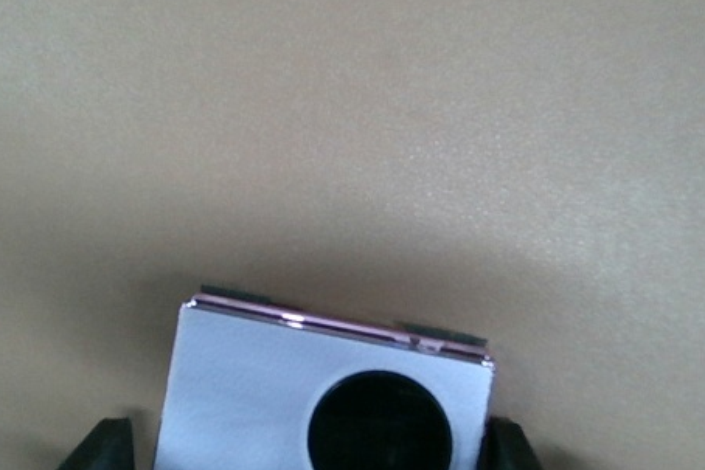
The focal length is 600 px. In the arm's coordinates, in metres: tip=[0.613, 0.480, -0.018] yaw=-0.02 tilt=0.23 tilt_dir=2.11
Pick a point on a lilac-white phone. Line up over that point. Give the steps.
Lilac-white phone: pixel (328, 464)
Going straight down, the gripper lands at: (315, 436)
Offset right in the picture ~ 0.009 m
Offset up in the picture ~ 0.002 m
Picture right, in the arm's axes = (cos(yaw), sin(yaw)) = (cos(-0.02), sin(-0.02)) = (1.000, -0.020)
Picture up, in the arm's axes = (-sin(yaw), cos(yaw)) = (0.020, 1.000)
Move = offset right * picture right + offset up * picture up = 0.009 * (1.000, -0.020) + 0.002 * (0.020, 1.000) = (0.009, 0.002) m
Goal = tip + move = (0.613, 0.480) + (0.009, 0.002) = (0.622, 0.482) m
Length of the move = sqrt(0.009**2 + 0.002**2) = 0.009 m
Lined up to begin with (within 0.02 m)? 0.009 < 0.02, so yes
